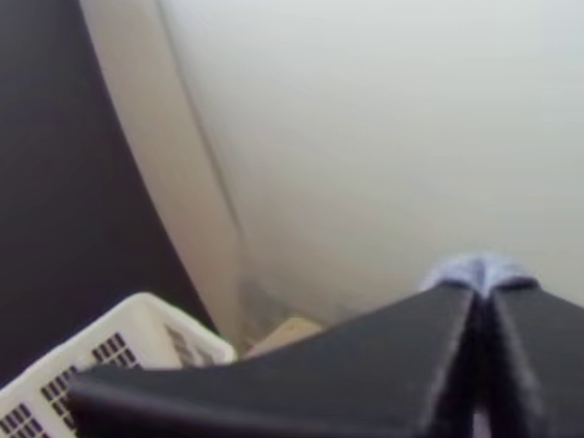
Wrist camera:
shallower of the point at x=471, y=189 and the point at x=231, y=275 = point at x=471, y=189
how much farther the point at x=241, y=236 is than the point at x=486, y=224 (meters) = 0.64
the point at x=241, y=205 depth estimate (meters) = 1.28
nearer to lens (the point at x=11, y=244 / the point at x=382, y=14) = point at x=382, y=14
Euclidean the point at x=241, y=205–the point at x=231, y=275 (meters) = 0.34
